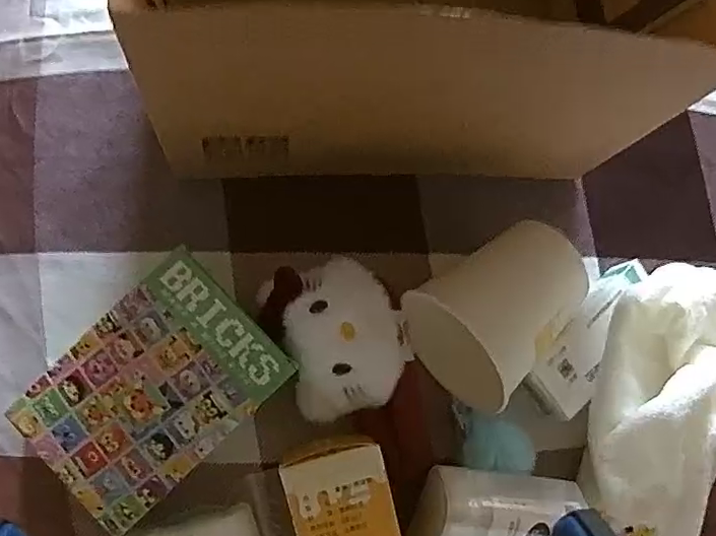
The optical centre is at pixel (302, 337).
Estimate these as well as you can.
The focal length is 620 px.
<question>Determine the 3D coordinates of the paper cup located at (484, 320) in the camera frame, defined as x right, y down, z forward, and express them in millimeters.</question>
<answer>77, -4, 264</answer>
